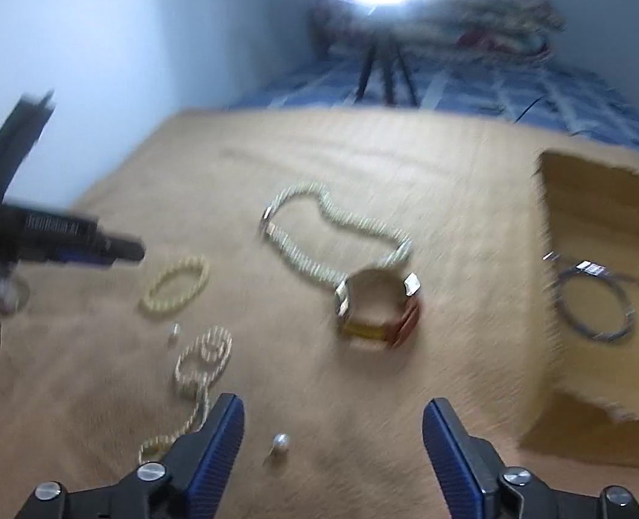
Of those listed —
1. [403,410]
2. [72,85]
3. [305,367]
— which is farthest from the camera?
[72,85]

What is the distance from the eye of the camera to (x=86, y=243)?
209mm

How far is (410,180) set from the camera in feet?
1.263

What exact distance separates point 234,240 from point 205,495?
28.4 centimetres

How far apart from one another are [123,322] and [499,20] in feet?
3.769

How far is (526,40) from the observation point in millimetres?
833

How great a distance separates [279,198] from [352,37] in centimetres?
92.6

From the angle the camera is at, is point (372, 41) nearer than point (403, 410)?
No

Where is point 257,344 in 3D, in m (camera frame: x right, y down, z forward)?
(-0.042, 0.056, 0.243)

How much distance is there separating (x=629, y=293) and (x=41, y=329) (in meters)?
0.529

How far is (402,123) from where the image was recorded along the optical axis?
512mm

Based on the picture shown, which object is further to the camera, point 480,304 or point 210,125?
point 210,125

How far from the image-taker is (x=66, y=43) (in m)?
0.415

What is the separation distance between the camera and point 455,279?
26.4cm

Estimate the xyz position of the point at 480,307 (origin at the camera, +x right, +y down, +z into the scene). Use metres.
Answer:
(0.112, 0.031, 0.240)

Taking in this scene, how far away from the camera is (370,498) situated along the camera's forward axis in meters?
0.156

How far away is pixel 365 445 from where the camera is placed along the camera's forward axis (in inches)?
7.03

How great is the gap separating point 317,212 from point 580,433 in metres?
0.289

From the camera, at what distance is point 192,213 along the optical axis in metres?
0.392

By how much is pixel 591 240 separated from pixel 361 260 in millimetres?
214

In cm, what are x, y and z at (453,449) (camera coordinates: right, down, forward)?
(3.4, 4.8, 8.1)

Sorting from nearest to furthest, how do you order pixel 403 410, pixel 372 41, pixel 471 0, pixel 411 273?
pixel 403 410 < pixel 411 273 < pixel 372 41 < pixel 471 0
